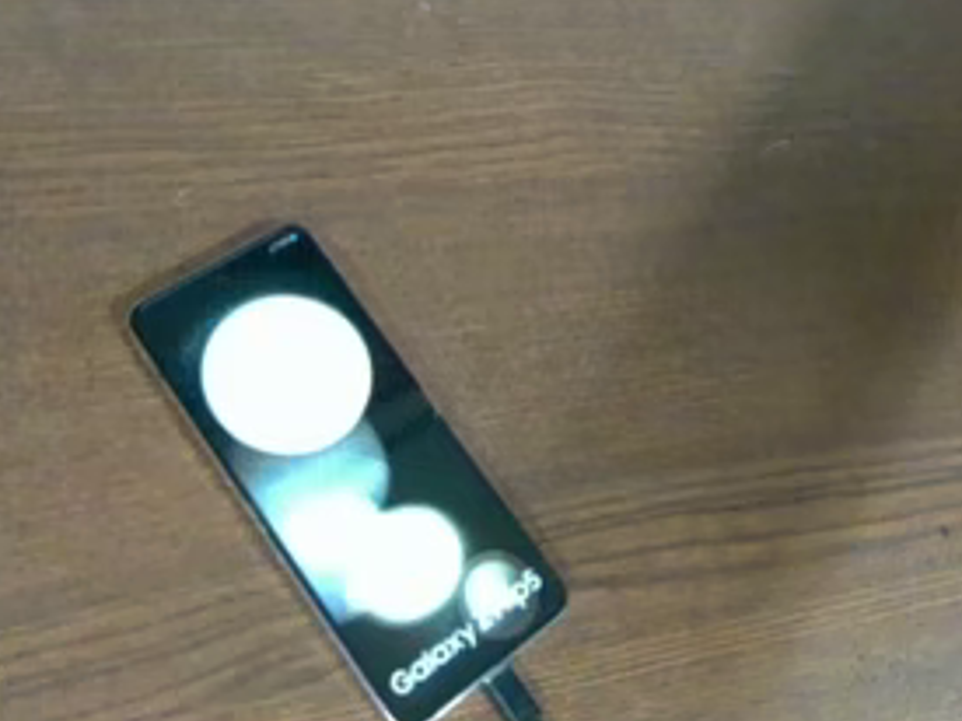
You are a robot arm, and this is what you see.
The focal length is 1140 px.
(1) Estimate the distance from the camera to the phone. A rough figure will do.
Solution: The camera is separated from the phone by 37cm.
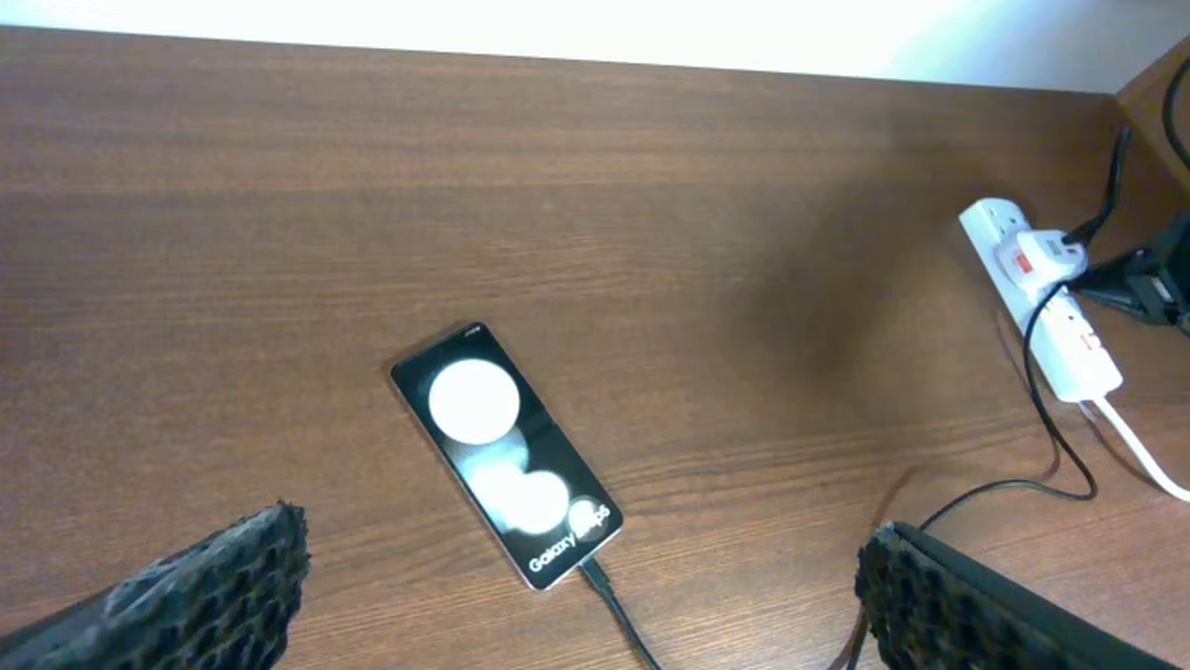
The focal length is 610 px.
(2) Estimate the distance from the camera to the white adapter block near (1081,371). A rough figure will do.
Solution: The camera is separated from the white adapter block near (1081,371) by 52cm.
